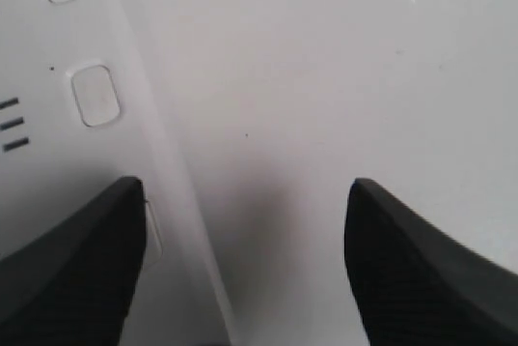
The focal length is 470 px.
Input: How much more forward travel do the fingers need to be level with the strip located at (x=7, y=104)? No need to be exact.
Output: About 3 centimetres, forward only.
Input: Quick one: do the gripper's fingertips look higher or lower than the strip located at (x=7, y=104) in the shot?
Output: In the shot, the gripper's fingertips appear lower than the strip located at (x=7, y=104).
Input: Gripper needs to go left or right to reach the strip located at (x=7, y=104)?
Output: Left, I think.
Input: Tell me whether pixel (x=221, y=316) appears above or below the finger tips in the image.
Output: In the image, pixel (x=221, y=316) is below the finger tips.
